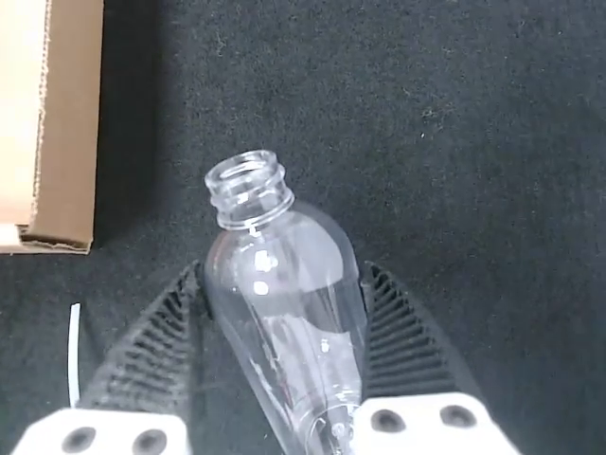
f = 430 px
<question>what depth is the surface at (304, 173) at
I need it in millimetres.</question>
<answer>The depth is 189 millimetres.</answer>
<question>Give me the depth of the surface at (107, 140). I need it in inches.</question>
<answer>7.5 inches from the camera.</answer>
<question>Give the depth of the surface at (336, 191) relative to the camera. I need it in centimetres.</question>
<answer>Around 18.8 centimetres.</answer>
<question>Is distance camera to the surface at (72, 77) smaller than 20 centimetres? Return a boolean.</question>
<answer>true</answer>
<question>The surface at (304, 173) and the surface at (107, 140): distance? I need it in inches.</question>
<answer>Roughly 3.5 inches.</answer>
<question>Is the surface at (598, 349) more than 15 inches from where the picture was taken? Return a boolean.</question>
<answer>false</answer>
